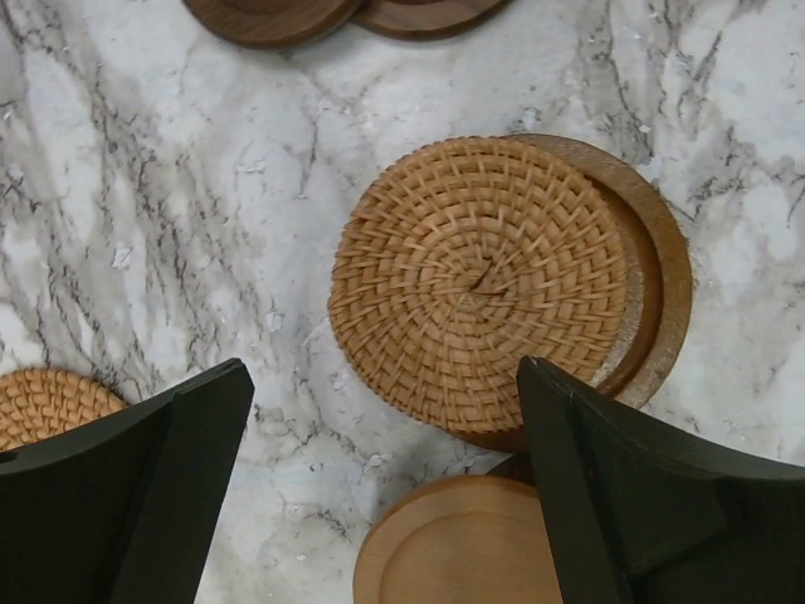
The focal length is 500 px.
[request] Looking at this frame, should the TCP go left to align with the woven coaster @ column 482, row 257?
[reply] no
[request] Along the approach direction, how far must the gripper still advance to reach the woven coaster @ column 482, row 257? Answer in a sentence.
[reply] Measured along the approach axis, the fingertips are short of the woven coaster @ column 482, row 257 by 35 millimetres.
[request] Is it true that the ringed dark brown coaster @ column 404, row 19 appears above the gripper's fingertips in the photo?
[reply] Yes.
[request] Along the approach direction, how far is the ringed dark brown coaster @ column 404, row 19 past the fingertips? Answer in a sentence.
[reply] Ignoring sideways offset, the ringed dark brown coaster @ column 404, row 19 is ahead of the fingertips along the gripper's pointing direction by 100 millimetres.
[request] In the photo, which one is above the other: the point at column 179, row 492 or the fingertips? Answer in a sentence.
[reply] In the photo, the fingertips are above the point at column 179, row 492.
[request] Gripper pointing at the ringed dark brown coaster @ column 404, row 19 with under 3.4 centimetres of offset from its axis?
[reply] no
